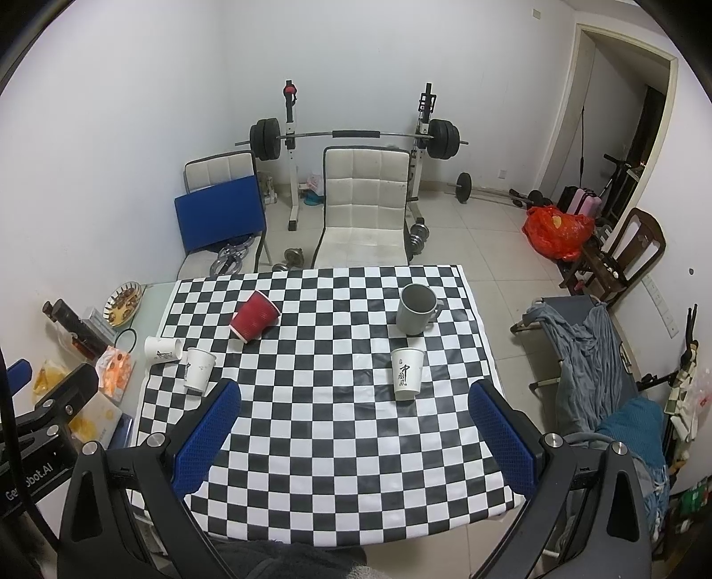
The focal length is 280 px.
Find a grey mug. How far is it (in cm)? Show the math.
Position in the image: (418, 306)
Endpoints: (397, 326), (432, 291)
Apparent span = sqrt((432 - 397)**2 + (326 - 291)**2) = 49 px
Real span ~ 11.8 cm
Depth = focal length * real span / apparent span = 280 * 11.8 / 49 = 67.4 cm
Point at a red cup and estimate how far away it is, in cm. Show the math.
Position in the image: (258, 312)
Endpoints: (236, 336), (270, 300)
Apparent span = sqrt((270 - 236)**2 + (336 - 300)**2) = 50 px
Real span ~ 11.3 cm
Depth = focal length * real span / apparent span = 280 * 11.3 / 50 = 63.3 cm
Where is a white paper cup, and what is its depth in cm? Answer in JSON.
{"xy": [406, 360], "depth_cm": 54.6}
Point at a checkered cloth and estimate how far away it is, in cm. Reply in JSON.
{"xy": [322, 461], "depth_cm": 47.7}
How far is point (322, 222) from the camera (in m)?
2.093
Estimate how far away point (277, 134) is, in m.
1.633
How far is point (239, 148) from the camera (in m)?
1.776
